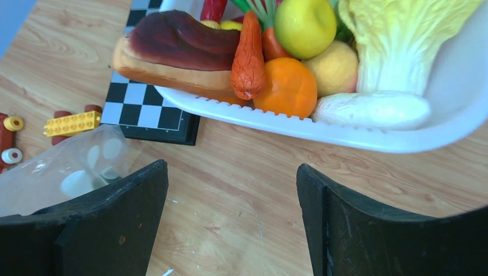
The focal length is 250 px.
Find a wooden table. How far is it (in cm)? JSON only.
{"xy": [241, 173], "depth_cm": 37.4}
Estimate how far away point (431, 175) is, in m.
0.32
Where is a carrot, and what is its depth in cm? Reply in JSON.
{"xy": [248, 54], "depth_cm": 26.2}
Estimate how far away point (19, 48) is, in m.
0.53
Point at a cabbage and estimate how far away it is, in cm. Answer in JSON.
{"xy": [397, 46], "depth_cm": 24.9}
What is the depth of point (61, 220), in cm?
6.3
